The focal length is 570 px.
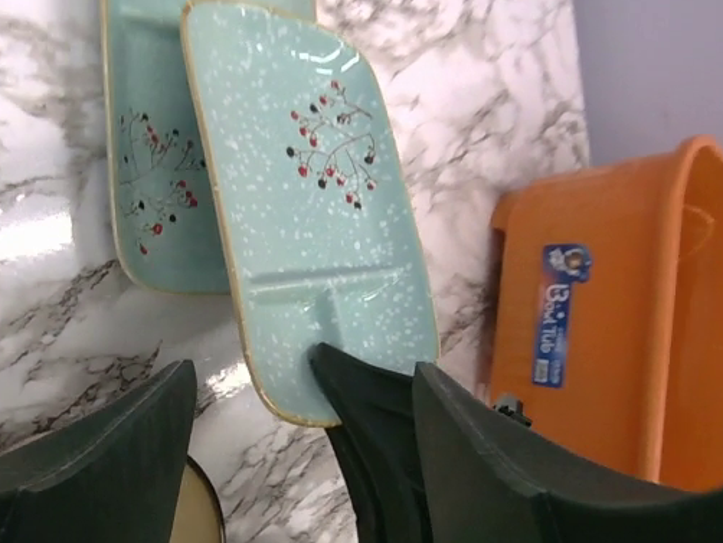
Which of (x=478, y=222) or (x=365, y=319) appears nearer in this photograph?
(x=365, y=319)

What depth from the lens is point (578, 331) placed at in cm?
46.1

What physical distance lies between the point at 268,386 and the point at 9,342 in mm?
129

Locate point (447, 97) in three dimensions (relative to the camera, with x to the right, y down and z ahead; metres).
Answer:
(0.074, -0.151, 0.505)

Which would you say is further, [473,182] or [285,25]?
[473,182]

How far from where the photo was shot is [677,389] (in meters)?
0.635

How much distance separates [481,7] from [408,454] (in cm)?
44.8

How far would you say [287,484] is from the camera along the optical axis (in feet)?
1.235

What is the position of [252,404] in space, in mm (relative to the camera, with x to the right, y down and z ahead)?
(-70, 86, 357)

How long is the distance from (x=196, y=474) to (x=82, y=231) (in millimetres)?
136

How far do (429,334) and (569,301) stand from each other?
0.633 ft

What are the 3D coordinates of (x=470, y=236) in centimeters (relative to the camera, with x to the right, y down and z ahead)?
(9.9, -3.1, 53.0)

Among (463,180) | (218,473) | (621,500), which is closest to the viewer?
(621,500)

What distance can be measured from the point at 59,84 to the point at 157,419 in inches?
9.01

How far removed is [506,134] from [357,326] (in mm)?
345

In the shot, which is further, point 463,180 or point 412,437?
point 463,180

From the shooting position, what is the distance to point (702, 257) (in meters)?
0.638

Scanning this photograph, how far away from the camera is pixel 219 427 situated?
33.9 centimetres

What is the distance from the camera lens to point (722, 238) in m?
0.622

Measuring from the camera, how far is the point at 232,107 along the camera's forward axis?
27.8 cm

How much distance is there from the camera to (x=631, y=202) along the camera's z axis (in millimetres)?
449

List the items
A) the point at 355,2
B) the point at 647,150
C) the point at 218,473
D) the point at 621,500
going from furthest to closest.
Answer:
the point at 647,150
the point at 355,2
the point at 218,473
the point at 621,500

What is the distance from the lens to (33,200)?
26.5 cm
